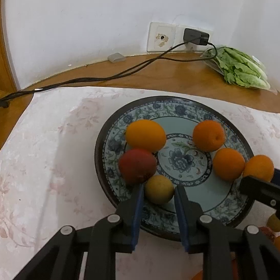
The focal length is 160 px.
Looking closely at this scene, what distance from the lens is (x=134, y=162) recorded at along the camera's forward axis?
124 mm

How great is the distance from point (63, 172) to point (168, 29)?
0.42 metres

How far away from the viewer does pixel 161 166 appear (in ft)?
0.50

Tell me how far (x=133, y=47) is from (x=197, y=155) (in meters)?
0.33

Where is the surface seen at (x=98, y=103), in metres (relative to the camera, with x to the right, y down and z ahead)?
(-0.060, -0.053, 0.217)

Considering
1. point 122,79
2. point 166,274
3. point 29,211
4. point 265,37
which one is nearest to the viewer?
point 166,274

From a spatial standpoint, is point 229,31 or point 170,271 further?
point 229,31

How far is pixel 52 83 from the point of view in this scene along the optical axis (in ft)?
0.87

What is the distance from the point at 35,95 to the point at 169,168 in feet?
0.84

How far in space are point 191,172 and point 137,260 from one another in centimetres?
9.9

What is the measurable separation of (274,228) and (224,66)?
37.6 cm

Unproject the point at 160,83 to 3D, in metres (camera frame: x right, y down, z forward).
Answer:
(0.036, -0.105, 0.277)

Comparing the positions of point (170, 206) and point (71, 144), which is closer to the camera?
point (170, 206)

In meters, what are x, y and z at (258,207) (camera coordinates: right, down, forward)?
(0.132, 0.076, 0.127)

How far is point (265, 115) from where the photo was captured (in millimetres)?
243

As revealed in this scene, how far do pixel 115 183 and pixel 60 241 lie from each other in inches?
2.93

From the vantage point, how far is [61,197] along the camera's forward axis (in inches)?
4.94

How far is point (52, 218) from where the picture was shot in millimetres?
111

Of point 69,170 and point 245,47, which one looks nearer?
point 69,170

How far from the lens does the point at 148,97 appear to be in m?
0.20

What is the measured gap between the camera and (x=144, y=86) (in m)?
0.27

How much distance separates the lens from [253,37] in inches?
15.55

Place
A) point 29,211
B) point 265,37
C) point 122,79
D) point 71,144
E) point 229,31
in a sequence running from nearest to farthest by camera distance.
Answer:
1. point 29,211
2. point 71,144
3. point 122,79
4. point 265,37
5. point 229,31
